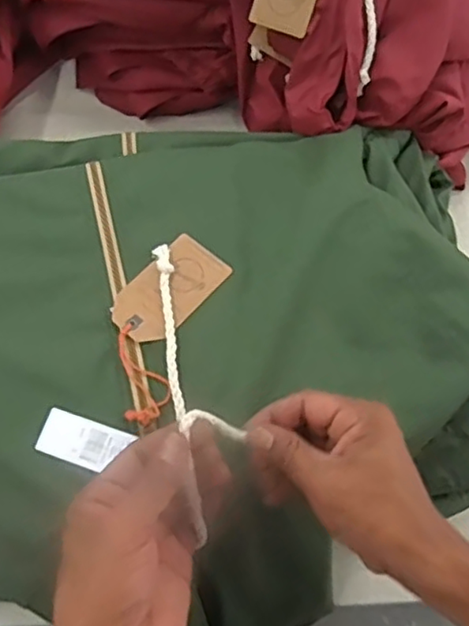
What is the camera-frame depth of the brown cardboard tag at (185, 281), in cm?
52.1
